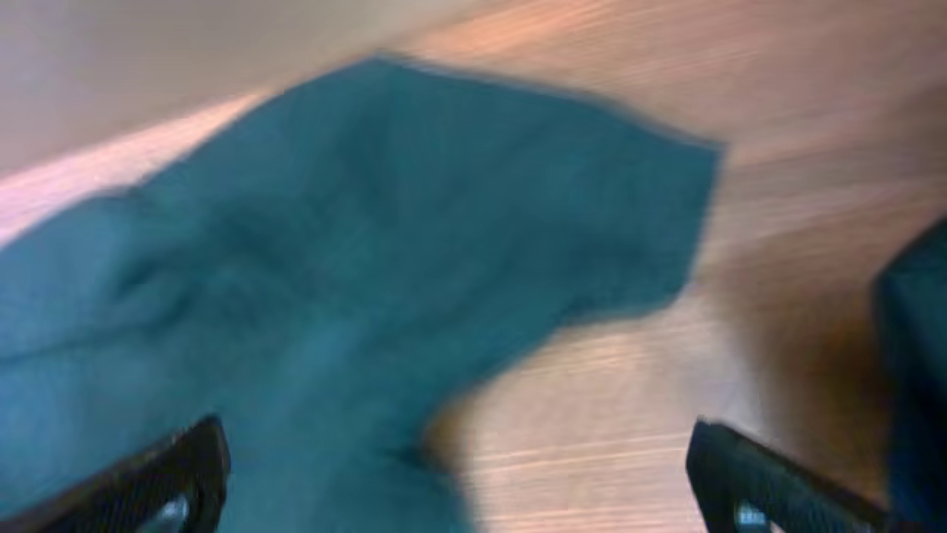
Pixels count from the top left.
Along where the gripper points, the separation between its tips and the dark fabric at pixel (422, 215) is 0.15 m.
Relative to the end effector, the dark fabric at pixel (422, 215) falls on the left.
